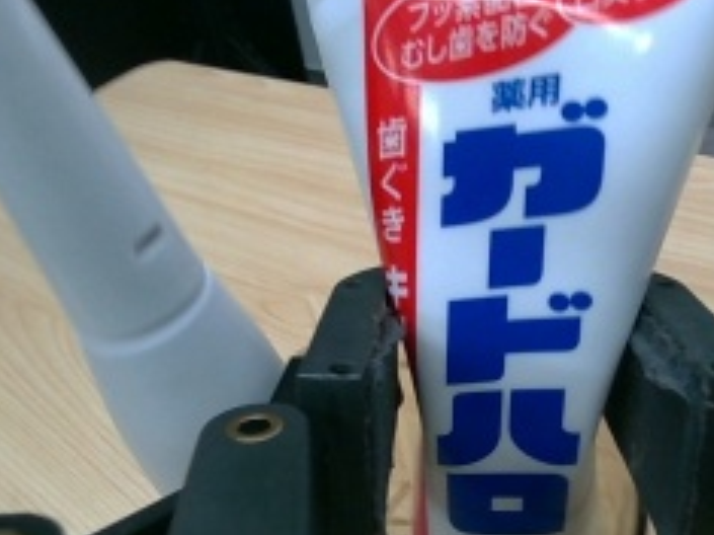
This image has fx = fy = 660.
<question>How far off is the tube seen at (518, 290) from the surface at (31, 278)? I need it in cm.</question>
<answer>33.8cm</answer>
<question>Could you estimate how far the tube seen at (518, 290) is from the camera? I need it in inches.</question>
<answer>3.1in</answer>
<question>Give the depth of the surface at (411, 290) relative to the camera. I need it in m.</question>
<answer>0.084m</answer>
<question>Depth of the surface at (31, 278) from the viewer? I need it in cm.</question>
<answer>36.2cm</answer>
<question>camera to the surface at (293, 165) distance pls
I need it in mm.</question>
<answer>396mm</answer>
